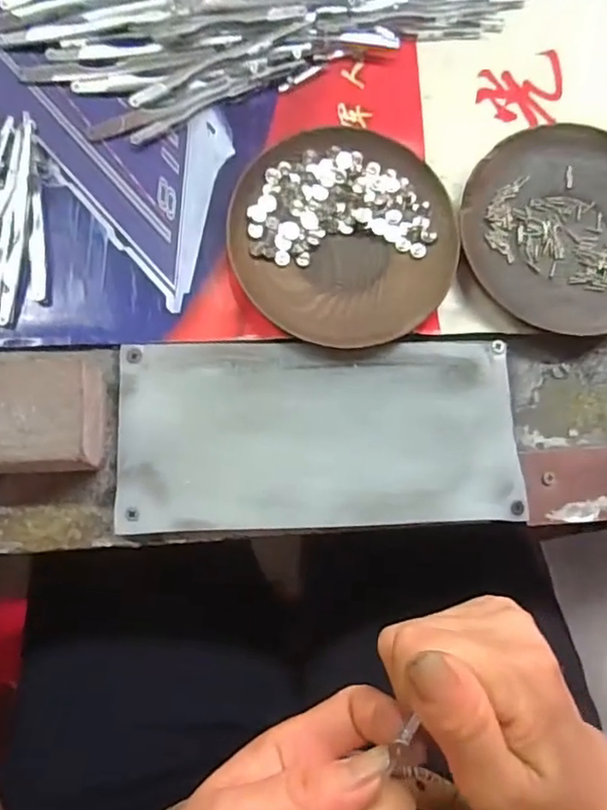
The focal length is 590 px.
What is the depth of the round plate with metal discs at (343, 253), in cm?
30.7
